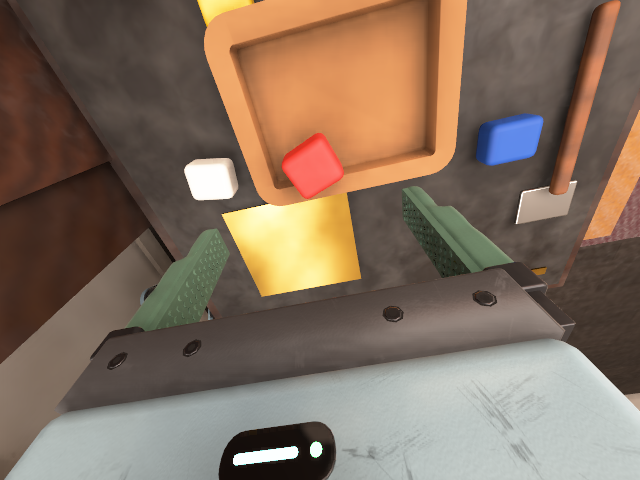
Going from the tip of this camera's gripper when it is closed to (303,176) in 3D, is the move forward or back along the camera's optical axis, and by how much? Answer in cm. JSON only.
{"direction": "forward", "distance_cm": 10.7}

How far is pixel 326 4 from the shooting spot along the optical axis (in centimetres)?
21.8

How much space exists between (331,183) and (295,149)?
52 millimetres

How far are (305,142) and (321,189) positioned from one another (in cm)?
5.1

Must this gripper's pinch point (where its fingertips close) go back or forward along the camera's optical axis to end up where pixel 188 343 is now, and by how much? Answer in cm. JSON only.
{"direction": "back", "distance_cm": 8.8}

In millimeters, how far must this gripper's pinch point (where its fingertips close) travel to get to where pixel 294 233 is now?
228

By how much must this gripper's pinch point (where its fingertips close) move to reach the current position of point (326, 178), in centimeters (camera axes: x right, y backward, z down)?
(1.3, -10.9, -5.4)

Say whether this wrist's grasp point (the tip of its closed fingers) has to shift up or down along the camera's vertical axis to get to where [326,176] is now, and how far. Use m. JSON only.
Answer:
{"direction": "up", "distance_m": 0.056}

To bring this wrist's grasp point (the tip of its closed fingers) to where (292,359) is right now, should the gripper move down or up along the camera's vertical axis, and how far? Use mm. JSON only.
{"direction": "down", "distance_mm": 36}

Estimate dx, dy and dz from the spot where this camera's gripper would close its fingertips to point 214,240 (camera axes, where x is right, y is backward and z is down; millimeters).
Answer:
(-55, 7, 11)

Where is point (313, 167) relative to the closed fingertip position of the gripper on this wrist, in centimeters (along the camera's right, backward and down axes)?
(-0.1, -10.3, -6.4)

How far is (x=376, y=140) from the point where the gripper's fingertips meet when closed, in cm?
20.9

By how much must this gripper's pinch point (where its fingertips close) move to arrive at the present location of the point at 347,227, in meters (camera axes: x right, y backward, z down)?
(0.047, -0.223, -0.008)

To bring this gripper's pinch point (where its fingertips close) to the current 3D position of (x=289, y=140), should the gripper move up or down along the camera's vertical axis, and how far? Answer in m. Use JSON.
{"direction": "up", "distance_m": 0.112}

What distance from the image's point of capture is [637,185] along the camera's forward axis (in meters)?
1.190

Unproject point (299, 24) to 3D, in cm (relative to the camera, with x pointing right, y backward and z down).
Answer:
(-1.8, -22.4, -19.4)

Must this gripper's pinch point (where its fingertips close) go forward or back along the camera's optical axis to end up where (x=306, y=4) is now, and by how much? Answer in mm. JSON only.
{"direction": "forward", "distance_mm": 65}

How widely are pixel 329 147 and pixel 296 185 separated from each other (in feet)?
0.169

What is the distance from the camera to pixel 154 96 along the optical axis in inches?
11.06

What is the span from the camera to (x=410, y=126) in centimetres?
30.3
